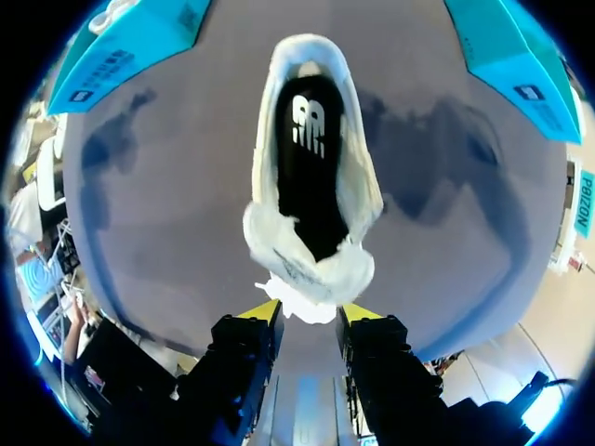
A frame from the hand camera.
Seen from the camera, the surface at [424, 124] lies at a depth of 191 mm.
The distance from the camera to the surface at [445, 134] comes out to 192 mm.
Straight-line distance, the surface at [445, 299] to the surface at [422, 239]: 158 mm.
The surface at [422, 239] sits 244 mm from the camera.
